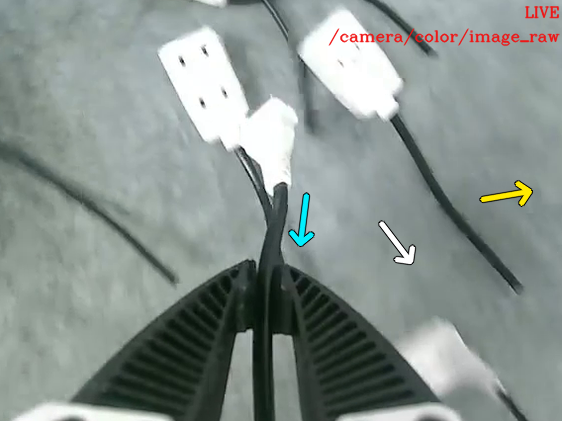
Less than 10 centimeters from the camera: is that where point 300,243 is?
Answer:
No
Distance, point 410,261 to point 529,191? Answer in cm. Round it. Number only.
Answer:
8
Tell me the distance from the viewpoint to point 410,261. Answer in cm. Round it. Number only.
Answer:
26
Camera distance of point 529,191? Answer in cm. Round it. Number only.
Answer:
27
